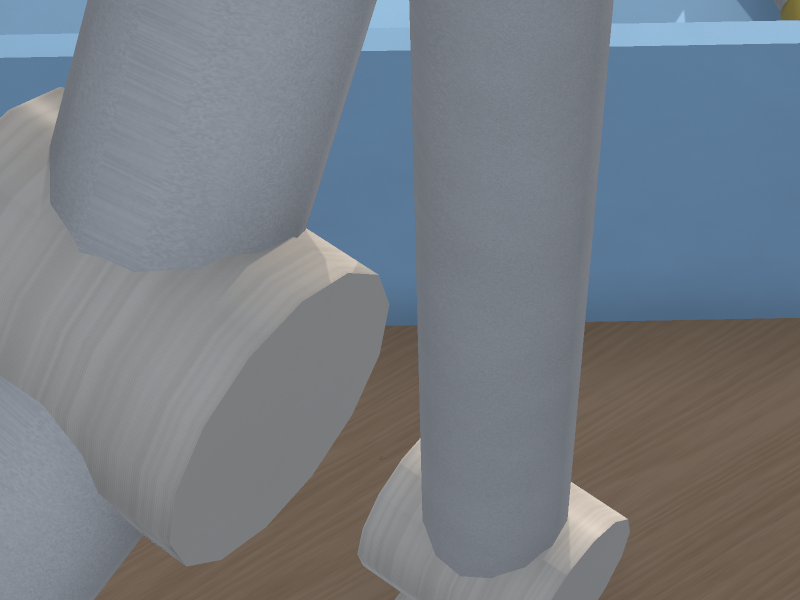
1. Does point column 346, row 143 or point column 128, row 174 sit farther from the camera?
The farther one is point column 346, row 143.
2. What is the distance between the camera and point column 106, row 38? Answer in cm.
I'd estimate 38.2 centimetres.
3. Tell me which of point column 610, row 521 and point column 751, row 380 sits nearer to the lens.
Point column 610, row 521.
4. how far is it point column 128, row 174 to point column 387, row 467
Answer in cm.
Somewhere around 53.0 centimetres.
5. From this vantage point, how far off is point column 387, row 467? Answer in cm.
Looks like 90.6 centimetres.
